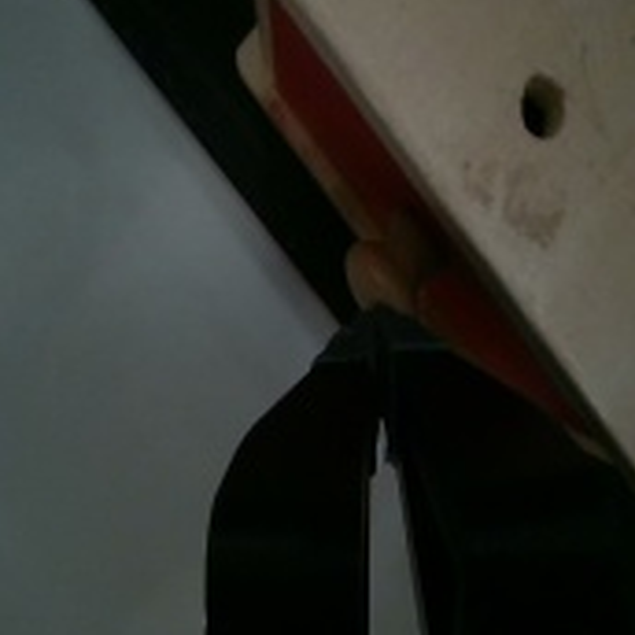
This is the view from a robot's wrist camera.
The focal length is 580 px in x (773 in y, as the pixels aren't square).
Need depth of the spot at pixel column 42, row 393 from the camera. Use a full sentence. From the lens, the spot at pixel column 42, row 393 is about 0.179 m away.
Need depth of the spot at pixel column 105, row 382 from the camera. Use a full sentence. From the lens, the spot at pixel column 105, row 382 is about 0.181 m away.
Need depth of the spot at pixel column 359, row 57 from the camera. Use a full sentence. From the lens, the spot at pixel column 359, row 57 is about 0.079 m away.
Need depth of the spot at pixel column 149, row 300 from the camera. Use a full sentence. From the lens, the spot at pixel column 149, row 300 is about 0.181 m away.
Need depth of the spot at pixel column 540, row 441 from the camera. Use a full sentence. From the lens, the spot at pixel column 540, row 441 is about 0.082 m away.
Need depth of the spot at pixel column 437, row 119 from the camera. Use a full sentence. From the lens, the spot at pixel column 437, row 119 is about 0.080 m away.
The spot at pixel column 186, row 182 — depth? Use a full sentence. Relative to the camera, the spot at pixel column 186, row 182 sits at a depth of 0.180 m.
